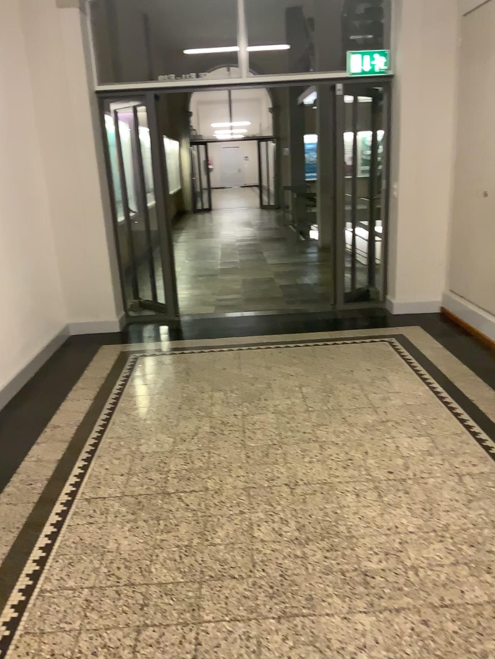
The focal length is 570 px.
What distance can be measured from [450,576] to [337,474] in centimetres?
78

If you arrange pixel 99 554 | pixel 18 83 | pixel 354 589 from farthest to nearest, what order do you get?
pixel 18 83, pixel 99 554, pixel 354 589

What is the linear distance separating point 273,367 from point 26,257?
6.88ft

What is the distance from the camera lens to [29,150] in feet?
15.1

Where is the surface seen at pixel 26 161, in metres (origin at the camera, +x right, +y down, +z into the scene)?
(-1.76, -1.34, 4.53)

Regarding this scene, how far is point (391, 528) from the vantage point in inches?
92.8

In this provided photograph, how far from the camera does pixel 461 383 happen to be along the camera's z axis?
12.3ft

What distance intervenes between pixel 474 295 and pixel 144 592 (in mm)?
3625

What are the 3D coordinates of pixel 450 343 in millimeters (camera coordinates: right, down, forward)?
(1617, 112, 4545)

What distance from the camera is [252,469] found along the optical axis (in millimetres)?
2862

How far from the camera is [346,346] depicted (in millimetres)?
4621

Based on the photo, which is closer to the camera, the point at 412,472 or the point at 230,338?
the point at 412,472

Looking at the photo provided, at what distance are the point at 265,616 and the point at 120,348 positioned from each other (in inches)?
126

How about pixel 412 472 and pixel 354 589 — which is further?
pixel 412 472

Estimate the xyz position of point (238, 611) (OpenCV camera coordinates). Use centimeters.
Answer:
(-3, 97, 196)

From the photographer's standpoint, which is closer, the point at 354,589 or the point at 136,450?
the point at 354,589

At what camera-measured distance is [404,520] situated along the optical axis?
2399mm

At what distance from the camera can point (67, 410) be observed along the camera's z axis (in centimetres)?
364

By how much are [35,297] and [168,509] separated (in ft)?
8.63

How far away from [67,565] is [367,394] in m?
2.13

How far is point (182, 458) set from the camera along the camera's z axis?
3000 millimetres

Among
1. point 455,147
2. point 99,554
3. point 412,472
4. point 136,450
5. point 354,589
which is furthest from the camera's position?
point 455,147

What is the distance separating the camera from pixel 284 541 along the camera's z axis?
2.31 meters
